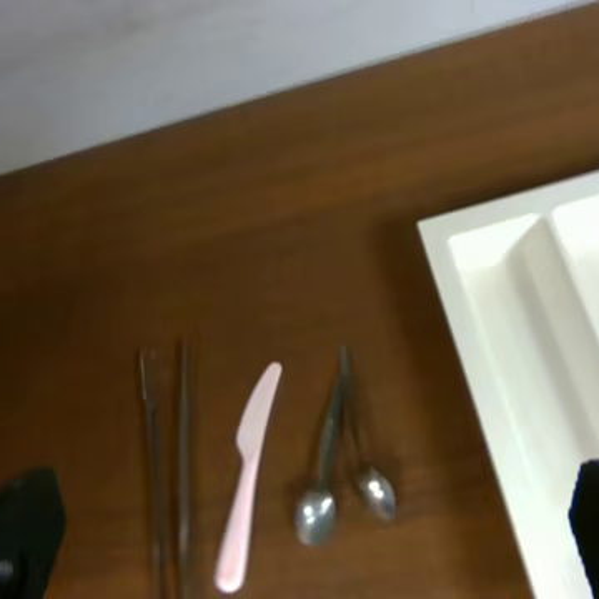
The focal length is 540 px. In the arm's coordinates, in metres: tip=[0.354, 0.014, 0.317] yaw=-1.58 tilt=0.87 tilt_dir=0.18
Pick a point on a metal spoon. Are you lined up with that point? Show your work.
Metal spoon: at (313, 514)
Going straight down, the gripper lands at: (416, 518)
Offset right in the image ≈ -0.075 m
Offset up in the image ≈ 0.002 m
Image right, in the arm's axes = (cos(yaw), sin(yaw)) = (cos(-1.58), sin(-1.58)) = (-0.009, -1.000)
Image up, in the arm's axes = (-sin(yaw), cos(yaw)) = (1.000, -0.009)
Move = offset right × image right + offset up × image up = -0.075 × (-0.009, -1.000) + 0.002 × (1.000, -0.009) = (0.003, 0.075) m
Target = tip + move = (0.354, 0.014) + (0.003, 0.075) = (0.357, 0.089) m
Length of the move = √(0.003² + 0.075²) = 0.075 m
Lined up (within 0.02 m)? 0.075 ≥ 0.02, so no
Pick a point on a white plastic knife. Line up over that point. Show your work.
White plastic knife: at (232, 559)
Going straight down, the gripper lands at: (416, 518)
Offset right in the image ≈ -0.139 m
Offset up in the image ≈ -0.030 m
Image right, in the arm's axes = (cos(yaw), sin(yaw)) = (cos(-1.58), sin(-1.58)) = (-0.009, -1.000)
Image up, in the arm's axes = (-sin(yaw), cos(yaw)) = (1.000, -0.009)
Move = offset right × image right + offset up × image up = -0.139 × (-0.009, -1.000) + (-0.030) × (1.000, -0.009) = (-0.029, 0.139) m
Target = tip + move = (0.354, 0.014) + (-0.029, 0.139) = (0.325, 0.153) m
Length of the move = √((-0.029)² + 0.139²) = 0.142 m
Lined up before moving (within 0.02 m)? 0.142 ≥ 0.02, so no
